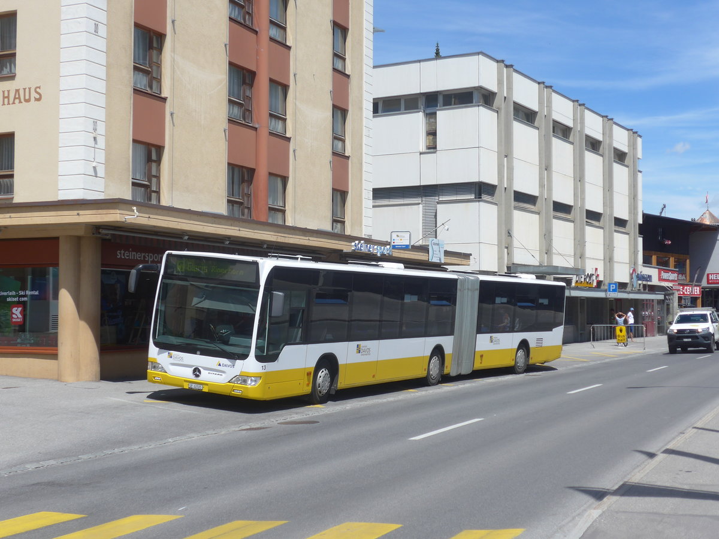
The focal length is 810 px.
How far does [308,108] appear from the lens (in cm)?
2688

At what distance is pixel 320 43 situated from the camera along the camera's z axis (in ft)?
90.5

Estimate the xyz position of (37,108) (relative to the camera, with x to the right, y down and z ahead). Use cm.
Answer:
(-763, -382, 1912)

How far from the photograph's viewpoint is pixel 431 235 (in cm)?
4247

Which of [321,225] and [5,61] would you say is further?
[321,225]

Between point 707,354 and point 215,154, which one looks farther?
point 707,354

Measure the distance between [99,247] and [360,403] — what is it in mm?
7454

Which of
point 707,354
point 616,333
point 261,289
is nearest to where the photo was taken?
point 261,289

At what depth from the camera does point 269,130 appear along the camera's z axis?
2486 centimetres

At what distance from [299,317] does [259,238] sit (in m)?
6.96

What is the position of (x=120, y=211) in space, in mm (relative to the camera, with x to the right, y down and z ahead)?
(-5229, -1263, 17641)

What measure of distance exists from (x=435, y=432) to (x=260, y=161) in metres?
13.5

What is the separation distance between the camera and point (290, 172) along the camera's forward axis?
25922mm

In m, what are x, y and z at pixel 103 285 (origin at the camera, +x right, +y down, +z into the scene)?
(-6.35, 0.39, 20.02)

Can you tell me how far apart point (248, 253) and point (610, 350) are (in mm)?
24086

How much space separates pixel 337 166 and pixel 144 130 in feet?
31.2

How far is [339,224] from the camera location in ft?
95.0

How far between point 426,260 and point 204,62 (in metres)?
13.4

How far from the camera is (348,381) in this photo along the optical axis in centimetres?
1791

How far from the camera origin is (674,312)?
221 ft

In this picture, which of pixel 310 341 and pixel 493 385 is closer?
pixel 310 341

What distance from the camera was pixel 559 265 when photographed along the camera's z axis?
159ft

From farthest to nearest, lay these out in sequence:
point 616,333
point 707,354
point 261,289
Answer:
point 616,333 > point 707,354 > point 261,289
